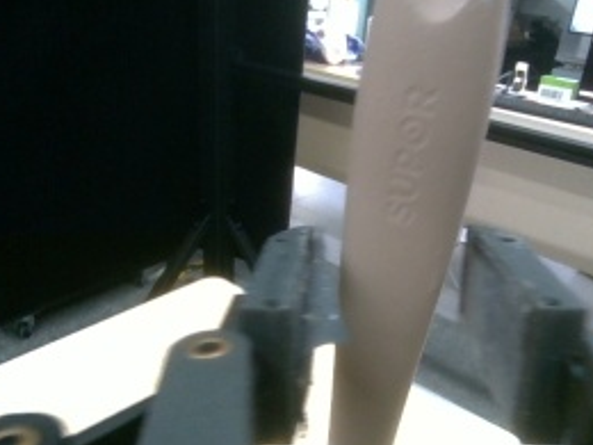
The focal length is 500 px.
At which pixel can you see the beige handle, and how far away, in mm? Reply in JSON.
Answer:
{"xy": [413, 188], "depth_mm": 85}

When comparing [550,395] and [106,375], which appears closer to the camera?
[550,395]

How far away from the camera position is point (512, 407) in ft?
0.249

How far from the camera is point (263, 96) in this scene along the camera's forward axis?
140.0 centimetres

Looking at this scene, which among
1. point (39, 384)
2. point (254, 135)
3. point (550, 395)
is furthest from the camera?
point (254, 135)

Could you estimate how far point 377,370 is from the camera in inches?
4.07

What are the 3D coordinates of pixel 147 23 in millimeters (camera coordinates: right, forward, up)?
(-359, 1251, 482)

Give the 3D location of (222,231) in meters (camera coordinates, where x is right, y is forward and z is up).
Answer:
(-0.222, 1.546, -0.029)

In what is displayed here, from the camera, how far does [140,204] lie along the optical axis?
55.64 inches

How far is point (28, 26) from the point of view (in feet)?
3.576

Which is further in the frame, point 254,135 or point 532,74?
point 532,74

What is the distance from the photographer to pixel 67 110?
1.201 meters

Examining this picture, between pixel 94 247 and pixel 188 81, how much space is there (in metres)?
0.512

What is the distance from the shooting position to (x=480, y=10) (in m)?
0.074

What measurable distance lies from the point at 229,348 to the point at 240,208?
1519 millimetres

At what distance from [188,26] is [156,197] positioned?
0.467 meters

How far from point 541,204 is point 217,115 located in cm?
96.7

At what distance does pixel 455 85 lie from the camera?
0.078 meters
